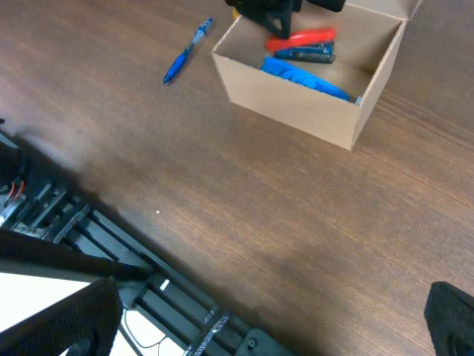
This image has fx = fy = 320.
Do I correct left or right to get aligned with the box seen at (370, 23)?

Right

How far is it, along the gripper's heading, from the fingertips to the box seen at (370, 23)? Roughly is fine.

37 centimeters

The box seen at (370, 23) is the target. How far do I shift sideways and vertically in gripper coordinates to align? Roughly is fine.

Right 12 centimeters, up 8 centimeters

